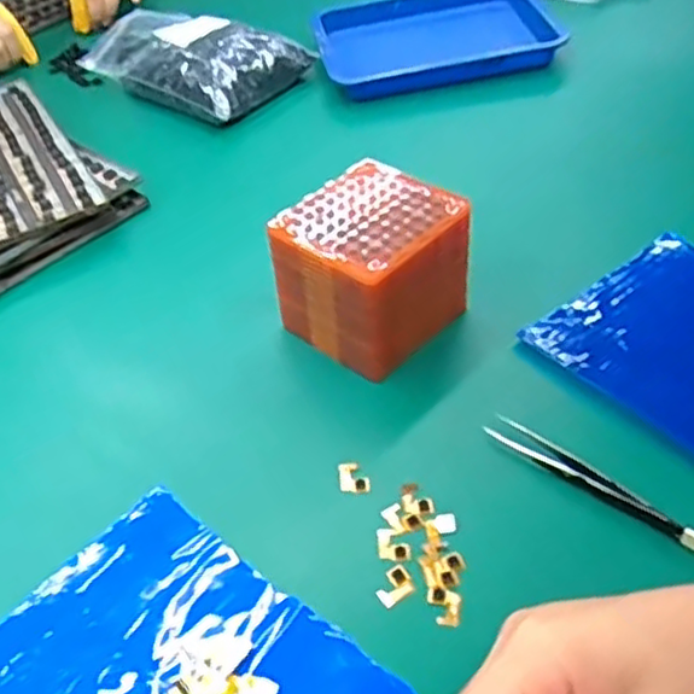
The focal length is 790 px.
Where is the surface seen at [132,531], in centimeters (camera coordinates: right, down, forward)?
(-10.9, 9.4, 40.3)

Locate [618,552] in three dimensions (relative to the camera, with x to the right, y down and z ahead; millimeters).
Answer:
(127, 96, 374)

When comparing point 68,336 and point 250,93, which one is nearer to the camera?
point 68,336

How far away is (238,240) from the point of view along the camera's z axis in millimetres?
578

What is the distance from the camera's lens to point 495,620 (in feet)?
1.164

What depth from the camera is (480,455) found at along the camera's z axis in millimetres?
421

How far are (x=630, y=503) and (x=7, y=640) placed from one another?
11.92 inches

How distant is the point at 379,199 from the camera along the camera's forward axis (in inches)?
18.31

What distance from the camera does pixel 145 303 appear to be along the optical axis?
53.6 centimetres

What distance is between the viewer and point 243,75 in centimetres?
68.7

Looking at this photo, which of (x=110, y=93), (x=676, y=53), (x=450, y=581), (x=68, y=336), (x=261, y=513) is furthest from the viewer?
(x=110, y=93)

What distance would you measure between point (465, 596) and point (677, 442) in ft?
0.457

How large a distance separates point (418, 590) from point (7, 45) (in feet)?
2.270

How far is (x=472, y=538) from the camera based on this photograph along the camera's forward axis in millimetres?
385

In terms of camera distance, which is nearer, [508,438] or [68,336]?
[508,438]

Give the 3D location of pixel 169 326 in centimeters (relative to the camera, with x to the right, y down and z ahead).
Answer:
(-11.5, -1.3, 51.4)

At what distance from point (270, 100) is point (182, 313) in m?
0.286

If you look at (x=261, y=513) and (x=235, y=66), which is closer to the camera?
(x=261, y=513)

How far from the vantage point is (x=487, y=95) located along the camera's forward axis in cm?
71.3

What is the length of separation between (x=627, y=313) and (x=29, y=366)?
37.7cm

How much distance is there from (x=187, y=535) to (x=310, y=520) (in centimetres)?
6.2

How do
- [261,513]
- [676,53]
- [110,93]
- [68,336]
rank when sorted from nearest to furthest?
[261,513], [68,336], [676,53], [110,93]

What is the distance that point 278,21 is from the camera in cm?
91.8
